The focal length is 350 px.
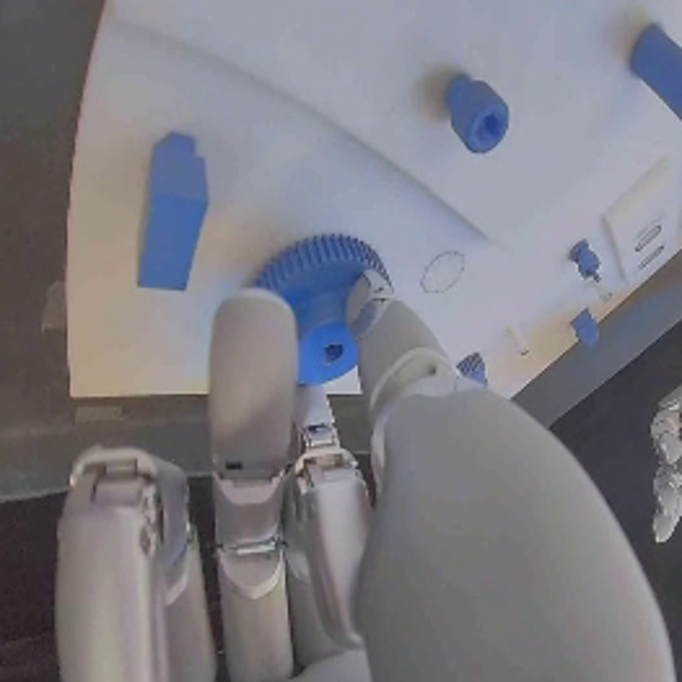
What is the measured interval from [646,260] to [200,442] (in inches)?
13.44

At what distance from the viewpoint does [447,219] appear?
0.139 metres

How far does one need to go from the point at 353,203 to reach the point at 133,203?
0.069 meters

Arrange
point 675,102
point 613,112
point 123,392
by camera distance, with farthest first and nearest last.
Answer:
point 123,392 > point 613,112 > point 675,102

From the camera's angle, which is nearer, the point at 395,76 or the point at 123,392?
the point at 395,76

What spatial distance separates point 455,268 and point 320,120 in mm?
96

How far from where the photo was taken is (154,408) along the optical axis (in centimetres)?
16.2

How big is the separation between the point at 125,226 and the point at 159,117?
0.028 meters

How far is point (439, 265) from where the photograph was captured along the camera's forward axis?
0.160 m

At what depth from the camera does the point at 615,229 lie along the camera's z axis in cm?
16.8

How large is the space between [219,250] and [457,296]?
0.407 feet

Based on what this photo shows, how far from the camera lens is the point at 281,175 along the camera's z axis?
0.339 feet

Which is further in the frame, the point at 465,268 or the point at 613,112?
the point at 465,268

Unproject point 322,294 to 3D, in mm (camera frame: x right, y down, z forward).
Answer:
(-7, -14, 134)

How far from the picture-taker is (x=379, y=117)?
8.6 centimetres

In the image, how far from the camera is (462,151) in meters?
0.100

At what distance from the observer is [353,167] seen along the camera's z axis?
10.9 cm

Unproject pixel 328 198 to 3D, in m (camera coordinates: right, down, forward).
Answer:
(-0.005, -0.038, 0.115)

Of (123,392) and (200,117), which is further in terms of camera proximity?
(123,392)

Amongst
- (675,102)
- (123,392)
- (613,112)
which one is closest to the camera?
(675,102)

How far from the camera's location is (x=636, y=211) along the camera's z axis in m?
0.160

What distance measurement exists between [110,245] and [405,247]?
107 millimetres

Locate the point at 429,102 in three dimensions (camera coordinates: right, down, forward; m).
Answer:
(0.021, -0.052, 0.085)
